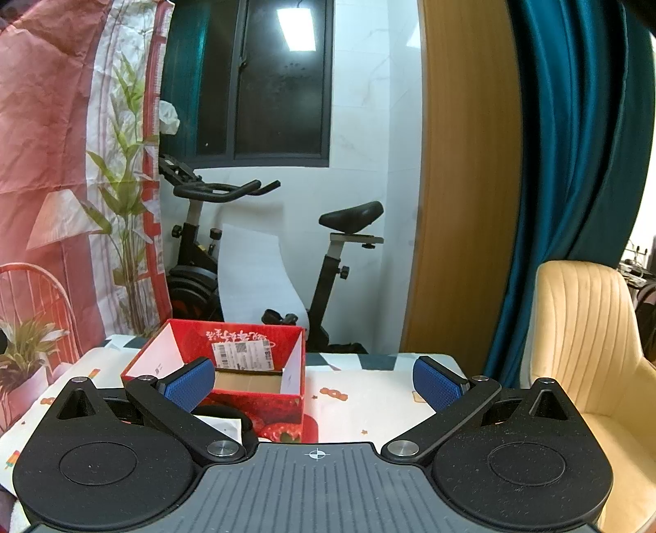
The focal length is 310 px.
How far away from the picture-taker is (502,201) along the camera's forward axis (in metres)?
0.735

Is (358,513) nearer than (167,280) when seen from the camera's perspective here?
Yes

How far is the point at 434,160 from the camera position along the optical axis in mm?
717

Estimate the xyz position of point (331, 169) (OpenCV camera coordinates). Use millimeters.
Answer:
(69, -519, 1299)

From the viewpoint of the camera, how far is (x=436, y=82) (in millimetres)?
641

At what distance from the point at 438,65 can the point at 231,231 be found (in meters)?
0.940

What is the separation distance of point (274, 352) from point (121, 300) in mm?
551

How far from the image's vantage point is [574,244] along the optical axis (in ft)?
1.626

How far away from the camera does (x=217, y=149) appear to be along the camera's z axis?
1.426 meters

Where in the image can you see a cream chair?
(591, 335)

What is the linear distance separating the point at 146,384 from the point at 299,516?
0.215ft

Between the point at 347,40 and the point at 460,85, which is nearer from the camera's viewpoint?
the point at 460,85

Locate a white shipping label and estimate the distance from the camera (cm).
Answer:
[242, 354], 63.3 cm

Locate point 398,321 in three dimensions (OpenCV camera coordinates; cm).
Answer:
(28.4, 12.0, 101.8)

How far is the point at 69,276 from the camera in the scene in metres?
0.570

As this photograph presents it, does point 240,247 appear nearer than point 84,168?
No

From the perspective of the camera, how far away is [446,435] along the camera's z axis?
0.208 ft

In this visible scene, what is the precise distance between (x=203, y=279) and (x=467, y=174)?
3.295 feet

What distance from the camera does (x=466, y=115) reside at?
66.4 cm
